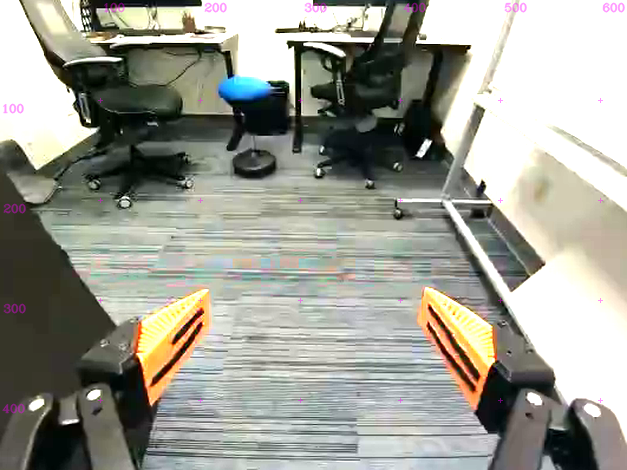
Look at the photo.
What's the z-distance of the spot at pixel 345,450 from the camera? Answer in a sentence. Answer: The camera is separated from the spot at pixel 345,450 by 2.6 feet.
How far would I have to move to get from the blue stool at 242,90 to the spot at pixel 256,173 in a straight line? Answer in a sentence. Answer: A string stretched from the blue stool at 242,90 to the spot at pixel 256,173 would measure 1.9 feet.
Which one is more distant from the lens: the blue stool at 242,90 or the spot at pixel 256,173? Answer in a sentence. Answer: Ranking the blue stool at 242,90 and the spot at pixel 256,173 by depth, the farther comes out as the spot at pixel 256,173.
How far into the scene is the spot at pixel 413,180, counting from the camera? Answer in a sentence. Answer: The estimated depth of the spot at pixel 413,180 from the camera is 6.5 feet.
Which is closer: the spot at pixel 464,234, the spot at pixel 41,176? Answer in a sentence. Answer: In the depth comparison of the spot at pixel 464,234 and the spot at pixel 41,176, the closer one is the spot at pixel 464,234.
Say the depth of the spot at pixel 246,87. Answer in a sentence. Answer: The distance from the camera to the spot at pixel 246,87 is 5.2 feet.
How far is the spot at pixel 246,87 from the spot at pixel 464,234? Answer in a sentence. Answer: Going straight from the spot at pixel 246,87 to the spot at pixel 464,234 covers 4.6 feet.
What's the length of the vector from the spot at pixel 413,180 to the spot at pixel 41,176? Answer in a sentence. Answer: The direct distance between the spot at pixel 413,180 and the spot at pixel 41,176 works out to 8.1 feet.
